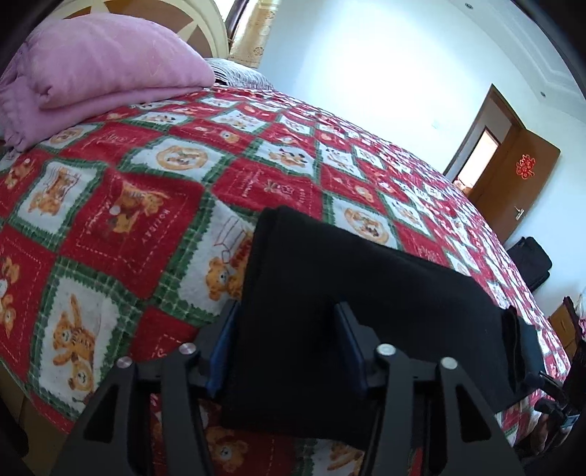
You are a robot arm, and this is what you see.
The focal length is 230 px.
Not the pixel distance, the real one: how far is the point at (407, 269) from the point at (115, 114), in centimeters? 41.1 cm
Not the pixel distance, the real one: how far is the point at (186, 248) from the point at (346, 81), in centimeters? 239.0 cm
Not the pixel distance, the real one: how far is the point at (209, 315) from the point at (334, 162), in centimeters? 31.5 cm
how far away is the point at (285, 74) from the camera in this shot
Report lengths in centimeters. 172.4 cm
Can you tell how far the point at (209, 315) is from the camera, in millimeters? 108 mm
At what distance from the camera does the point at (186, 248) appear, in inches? 4.9 in
